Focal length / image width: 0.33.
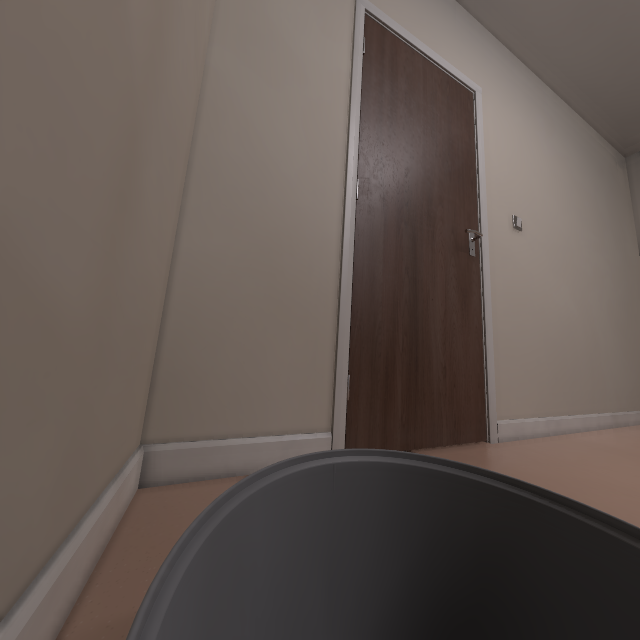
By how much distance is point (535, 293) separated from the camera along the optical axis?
1.474 meters

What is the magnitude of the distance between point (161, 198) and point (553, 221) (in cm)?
233.6

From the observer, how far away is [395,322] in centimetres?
100.4

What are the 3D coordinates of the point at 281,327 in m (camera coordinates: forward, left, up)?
(0.802, 0.129, -0.025)

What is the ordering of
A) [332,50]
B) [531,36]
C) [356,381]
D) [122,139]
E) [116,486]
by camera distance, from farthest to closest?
1. [531,36]
2. [332,50]
3. [356,381]
4. [116,486]
5. [122,139]

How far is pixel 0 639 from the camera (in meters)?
0.202

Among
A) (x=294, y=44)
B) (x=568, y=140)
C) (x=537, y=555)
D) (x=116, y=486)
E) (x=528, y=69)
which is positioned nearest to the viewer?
(x=537, y=555)

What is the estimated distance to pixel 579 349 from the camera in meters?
1.618

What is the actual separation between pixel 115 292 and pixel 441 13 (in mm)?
2296

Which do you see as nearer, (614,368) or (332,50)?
(332,50)

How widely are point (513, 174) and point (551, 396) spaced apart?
1394 mm

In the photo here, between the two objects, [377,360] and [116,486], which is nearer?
[116,486]

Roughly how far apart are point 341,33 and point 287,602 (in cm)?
173.2

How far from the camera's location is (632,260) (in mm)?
2228

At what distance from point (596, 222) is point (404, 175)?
6.846 feet

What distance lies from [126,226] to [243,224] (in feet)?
1.517

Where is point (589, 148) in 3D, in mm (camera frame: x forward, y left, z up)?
(2116, -2382, 1516)

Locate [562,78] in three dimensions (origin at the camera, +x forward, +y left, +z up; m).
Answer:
(1.851, -1.875, 1.867)

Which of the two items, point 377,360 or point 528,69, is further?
point 528,69

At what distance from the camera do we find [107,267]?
321 millimetres

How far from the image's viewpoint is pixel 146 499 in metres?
0.555

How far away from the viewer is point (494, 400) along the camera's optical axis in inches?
46.42

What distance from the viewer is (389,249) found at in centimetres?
103.7
